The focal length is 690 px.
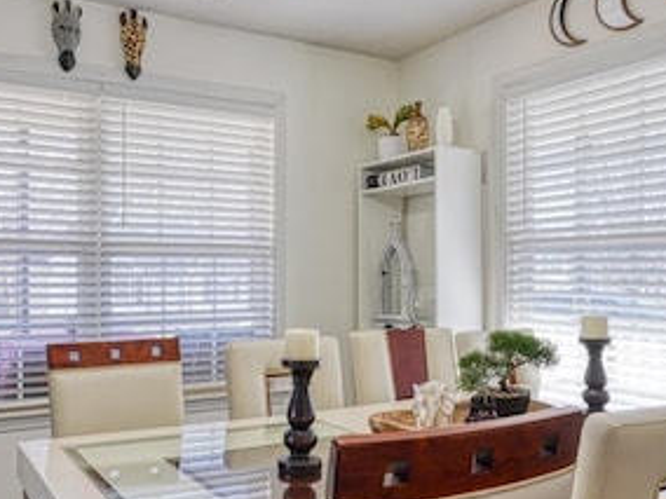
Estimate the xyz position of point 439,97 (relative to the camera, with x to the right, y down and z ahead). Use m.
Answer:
(0.58, -0.84, 3.98)

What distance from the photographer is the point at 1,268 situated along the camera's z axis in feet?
9.88

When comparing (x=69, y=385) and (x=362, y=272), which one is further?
(x=362, y=272)

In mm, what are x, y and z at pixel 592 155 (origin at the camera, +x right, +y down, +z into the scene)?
(1127, -408, 3201)

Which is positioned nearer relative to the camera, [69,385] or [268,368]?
[69,385]

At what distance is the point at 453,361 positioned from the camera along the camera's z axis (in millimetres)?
2902

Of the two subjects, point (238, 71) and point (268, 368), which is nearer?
point (268, 368)

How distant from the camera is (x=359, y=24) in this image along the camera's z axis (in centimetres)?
367

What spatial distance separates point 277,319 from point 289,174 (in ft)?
2.65

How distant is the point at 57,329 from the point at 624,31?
281cm

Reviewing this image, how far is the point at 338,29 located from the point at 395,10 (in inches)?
14.6

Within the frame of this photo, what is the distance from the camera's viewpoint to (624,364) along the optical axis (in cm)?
300

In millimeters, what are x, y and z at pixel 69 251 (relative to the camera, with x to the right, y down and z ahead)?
(-1257, 12, 3183)

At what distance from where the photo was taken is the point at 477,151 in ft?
12.2

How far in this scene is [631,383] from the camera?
2.98 m

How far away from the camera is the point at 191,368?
3503mm

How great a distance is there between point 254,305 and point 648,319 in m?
1.88

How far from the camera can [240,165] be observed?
372cm

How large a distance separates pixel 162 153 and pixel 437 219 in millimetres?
1414

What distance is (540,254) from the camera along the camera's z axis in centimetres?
342

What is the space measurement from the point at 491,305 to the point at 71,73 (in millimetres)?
2362

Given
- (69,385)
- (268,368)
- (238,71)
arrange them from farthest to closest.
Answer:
(238,71), (268,368), (69,385)

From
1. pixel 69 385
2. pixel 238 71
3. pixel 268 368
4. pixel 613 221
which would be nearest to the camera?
pixel 69 385
